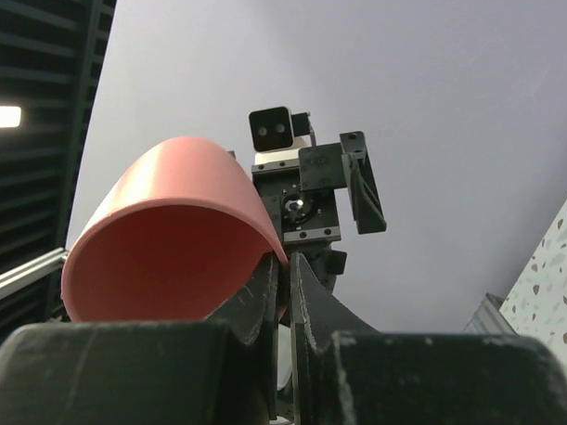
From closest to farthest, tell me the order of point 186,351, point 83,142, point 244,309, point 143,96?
point 186,351 → point 244,309 → point 143,96 → point 83,142

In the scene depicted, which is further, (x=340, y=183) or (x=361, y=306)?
(x=361, y=306)

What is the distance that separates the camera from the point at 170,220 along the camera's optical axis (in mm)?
182

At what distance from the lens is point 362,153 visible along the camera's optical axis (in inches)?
11.43

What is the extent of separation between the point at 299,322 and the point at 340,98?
0.655 meters

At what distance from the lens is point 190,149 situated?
161mm

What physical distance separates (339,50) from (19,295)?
2672mm

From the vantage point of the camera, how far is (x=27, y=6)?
1.707 m

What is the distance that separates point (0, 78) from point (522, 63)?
212.5cm

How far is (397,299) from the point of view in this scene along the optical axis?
0.764 m

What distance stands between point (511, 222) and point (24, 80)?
2.220 m

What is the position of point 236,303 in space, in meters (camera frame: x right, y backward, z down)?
(-0.012, -0.091, 0.023)

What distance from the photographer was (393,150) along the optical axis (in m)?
0.688

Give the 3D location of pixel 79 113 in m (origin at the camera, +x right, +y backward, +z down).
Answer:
(-1.245, -2.231, -0.602)

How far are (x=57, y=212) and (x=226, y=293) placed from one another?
107.96 inches

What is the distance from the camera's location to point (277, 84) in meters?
0.694

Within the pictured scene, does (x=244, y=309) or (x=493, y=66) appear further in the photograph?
(x=493, y=66)

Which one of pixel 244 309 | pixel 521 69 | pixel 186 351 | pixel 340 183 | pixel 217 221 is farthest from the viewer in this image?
pixel 521 69

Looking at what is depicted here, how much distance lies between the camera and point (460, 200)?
0.690 metres

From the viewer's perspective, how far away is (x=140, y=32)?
0.713 m

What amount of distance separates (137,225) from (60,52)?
2.304 meters

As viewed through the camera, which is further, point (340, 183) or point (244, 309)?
point (340, 183)

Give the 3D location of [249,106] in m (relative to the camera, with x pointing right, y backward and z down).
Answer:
(-0.067, -0.714, -0.207)
